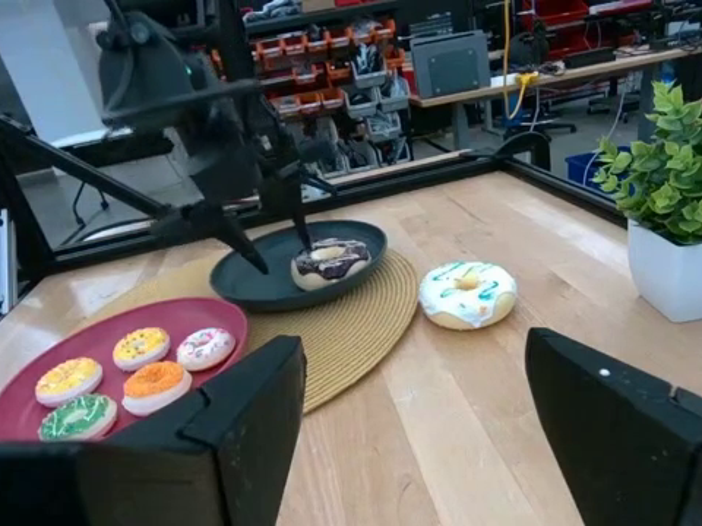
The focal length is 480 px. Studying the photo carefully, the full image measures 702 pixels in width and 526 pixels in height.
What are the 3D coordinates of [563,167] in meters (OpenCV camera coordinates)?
(1.344, -0.604, 2.928)

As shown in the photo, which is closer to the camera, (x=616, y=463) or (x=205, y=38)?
(x=616, y=463)

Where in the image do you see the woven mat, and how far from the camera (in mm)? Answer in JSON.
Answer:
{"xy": [340, 329], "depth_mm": 410}

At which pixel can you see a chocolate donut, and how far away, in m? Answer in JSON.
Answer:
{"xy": [328, 262], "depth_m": 0.461}

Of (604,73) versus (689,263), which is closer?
(689,263)

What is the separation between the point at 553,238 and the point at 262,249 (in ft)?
1.15

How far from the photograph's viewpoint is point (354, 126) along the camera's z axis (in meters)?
2.50

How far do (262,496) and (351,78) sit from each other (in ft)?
8.23

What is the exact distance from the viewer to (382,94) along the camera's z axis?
7.897 ft

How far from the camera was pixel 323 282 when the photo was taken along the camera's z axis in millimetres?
456

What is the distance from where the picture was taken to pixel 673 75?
2715 mm

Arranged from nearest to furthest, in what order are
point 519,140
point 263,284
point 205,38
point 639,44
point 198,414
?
point 198,414 → point 205,38 → point 263,284 → point 519,140 → point 639,44

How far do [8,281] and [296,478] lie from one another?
578 millimetres

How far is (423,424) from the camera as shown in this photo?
30.0 cm

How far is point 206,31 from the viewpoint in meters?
0.36

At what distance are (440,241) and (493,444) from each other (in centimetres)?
31.5

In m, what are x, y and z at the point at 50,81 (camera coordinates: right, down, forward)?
(-2.625, -1.592, 4.237)

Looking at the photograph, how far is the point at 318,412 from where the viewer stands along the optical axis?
1.076 ft

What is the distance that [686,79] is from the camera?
8.721 ft

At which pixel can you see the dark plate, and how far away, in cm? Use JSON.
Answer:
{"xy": [246, 278], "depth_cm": 54.6}
